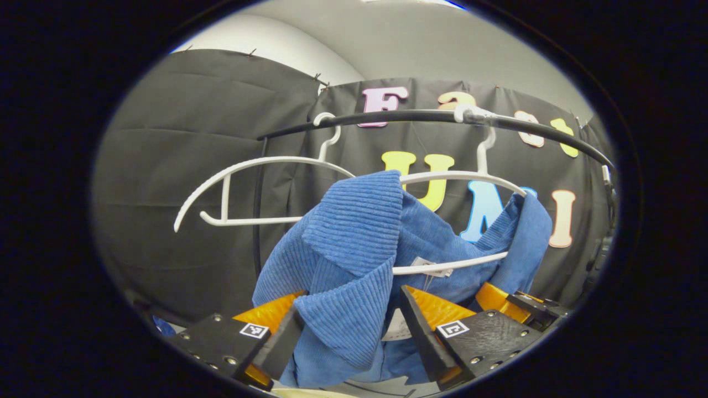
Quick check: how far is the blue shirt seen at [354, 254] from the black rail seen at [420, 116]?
8.1 in
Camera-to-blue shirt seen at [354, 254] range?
4.0 in
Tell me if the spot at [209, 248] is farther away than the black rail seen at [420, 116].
yes
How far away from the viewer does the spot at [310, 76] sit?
42.4 in
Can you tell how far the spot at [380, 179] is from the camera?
4.8 in
